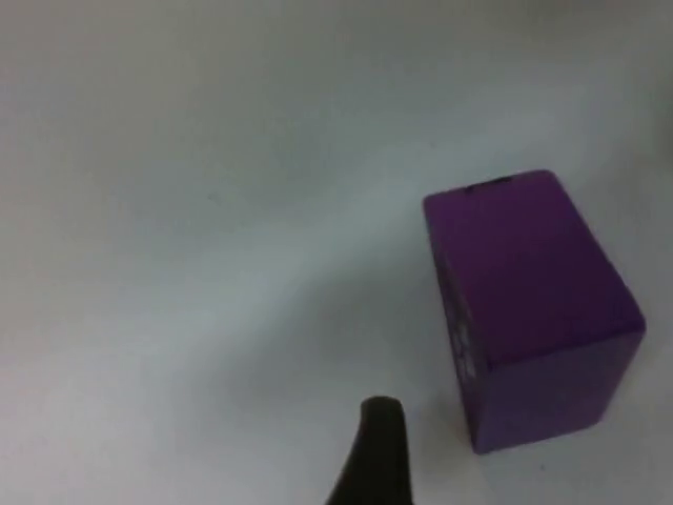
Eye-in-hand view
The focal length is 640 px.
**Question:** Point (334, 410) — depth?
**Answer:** 14.7 cm.

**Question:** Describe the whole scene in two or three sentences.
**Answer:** A purple rectangular block rests on a plain, pale surface toward the right side of the view. A dark, rounded tip, probably part of the gripper, pokes in from the bottom edge. The lighting is dim and uneven, with soft shadows across the surface.

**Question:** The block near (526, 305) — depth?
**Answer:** 12.1 cm.

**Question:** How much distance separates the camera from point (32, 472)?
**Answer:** 14.2 cm.

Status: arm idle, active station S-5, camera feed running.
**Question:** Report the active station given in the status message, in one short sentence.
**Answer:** The active station is S-5.

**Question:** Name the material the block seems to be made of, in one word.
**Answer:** Wood

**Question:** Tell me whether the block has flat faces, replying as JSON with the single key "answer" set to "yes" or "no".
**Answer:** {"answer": "yes"}

